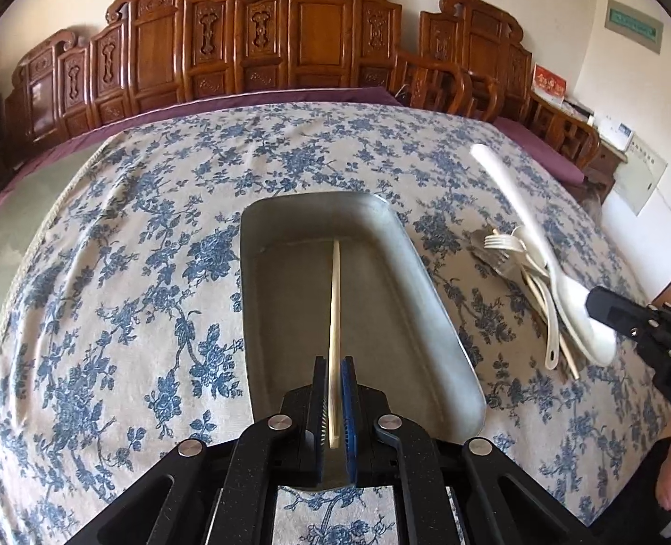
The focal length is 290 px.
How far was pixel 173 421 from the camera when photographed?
158 millimetres

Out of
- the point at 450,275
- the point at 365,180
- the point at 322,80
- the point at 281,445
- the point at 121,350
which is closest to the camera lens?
the point at 281,445

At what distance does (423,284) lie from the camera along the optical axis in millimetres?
195

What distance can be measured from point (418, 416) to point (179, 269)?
237mm

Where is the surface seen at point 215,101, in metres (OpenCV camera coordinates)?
(-0.459, -0.672, 0.915)

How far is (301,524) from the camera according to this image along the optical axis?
0.124m

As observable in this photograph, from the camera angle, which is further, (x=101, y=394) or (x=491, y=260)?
(x=491, y=260)

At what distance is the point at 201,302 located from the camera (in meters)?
0.222

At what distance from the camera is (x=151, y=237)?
0.268 meters

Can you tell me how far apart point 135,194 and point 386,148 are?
38.4cm

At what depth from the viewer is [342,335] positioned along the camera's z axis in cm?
21.5

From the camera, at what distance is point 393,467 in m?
0.060

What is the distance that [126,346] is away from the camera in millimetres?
188

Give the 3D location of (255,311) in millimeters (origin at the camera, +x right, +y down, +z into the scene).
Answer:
(-62, 30, 217)

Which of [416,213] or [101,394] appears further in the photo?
[416,213]

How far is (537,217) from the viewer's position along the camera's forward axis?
14.48 inches

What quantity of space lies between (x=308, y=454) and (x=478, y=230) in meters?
0.305

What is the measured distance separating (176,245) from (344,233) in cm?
16.9

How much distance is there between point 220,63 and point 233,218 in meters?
1.091

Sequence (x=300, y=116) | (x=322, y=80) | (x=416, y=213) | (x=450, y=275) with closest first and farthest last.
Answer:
(x=450, y=275)
(x=416, y=213)
(x=300, y=116)
(x=322, y=80)

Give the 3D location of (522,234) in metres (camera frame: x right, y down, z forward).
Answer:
(0.226, -0.051, 0.298)

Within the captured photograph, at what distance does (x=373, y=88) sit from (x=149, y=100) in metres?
0.983

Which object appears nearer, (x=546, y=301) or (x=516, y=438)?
(x=516, y=438)
